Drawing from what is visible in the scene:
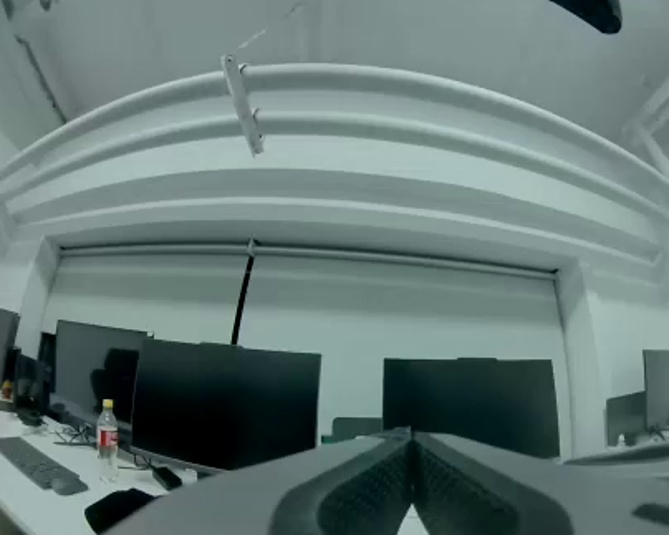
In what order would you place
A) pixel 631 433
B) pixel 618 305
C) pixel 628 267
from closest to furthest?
pixel 631 433 → pixel 618 305 → pixel 628 267

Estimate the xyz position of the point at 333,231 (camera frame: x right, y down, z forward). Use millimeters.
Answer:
(-6, -167, 1179)

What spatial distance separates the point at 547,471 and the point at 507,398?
0.671 m

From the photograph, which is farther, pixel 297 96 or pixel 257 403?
pixel 297 96

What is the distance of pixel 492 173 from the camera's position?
43.19 inches

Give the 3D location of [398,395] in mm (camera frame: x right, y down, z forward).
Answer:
(146, 316, 553)

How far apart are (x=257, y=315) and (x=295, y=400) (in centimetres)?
70.1

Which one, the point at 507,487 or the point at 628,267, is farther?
the point at 628,267

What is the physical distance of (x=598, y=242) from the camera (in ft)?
3.391

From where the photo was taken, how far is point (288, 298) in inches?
47.89

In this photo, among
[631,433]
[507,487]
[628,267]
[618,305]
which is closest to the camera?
[507,487]

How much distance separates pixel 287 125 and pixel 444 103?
576 millimetres

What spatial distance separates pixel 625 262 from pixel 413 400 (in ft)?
5.783

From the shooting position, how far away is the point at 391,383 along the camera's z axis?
22.44 inches

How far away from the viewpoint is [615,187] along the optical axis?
2.423 ft

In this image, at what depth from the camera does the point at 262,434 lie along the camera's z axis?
519mm

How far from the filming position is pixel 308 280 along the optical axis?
4.093ft

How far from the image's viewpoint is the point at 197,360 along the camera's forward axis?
0.622 metres

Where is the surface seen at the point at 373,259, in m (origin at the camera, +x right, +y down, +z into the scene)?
(0.190, -0.044, 1.249)

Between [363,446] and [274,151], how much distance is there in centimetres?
133.7

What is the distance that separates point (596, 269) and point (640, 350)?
0.575 metres

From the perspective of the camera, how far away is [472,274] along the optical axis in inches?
46.63
